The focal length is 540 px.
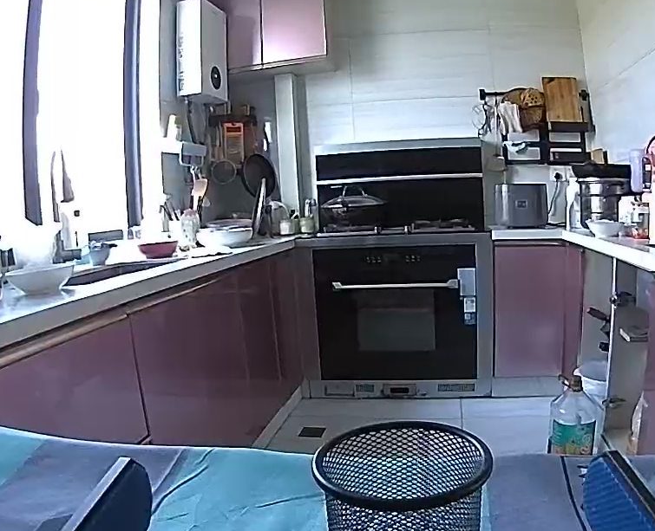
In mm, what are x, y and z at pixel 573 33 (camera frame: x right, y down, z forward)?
(1370, -1369, 2616)

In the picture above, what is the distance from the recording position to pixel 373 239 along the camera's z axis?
8.006 feet

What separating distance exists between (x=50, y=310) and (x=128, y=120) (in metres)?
1.77

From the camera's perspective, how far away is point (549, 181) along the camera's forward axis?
260.9cm

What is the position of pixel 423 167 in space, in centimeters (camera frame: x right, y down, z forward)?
(50.7, -52.7, 278.1)

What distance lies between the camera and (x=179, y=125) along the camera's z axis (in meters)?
2.55

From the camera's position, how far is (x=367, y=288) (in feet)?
8.10

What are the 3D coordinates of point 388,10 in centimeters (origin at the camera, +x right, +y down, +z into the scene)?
(32.7, -148.4, 282.2)

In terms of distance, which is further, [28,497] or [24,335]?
[24,335]

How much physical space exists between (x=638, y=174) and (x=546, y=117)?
1.02m

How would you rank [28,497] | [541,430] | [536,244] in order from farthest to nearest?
1. [536,244]
2. [541,430]
3. [28,497]

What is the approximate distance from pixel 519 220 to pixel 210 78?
1.72 m

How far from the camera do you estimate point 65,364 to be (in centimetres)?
92.8

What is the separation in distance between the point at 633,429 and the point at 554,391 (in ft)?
3.28

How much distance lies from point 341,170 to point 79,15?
159.8 centimetres

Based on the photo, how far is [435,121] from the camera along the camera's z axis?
2851 mm

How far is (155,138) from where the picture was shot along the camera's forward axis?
2.44m

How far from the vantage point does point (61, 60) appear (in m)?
1.89

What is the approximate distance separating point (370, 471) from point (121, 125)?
2.47m

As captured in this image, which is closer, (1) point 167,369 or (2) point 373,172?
(1) point 167,369

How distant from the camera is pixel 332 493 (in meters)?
0.23

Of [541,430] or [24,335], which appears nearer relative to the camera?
[24,335]

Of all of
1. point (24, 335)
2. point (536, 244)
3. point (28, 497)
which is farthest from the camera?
point (536, 244)
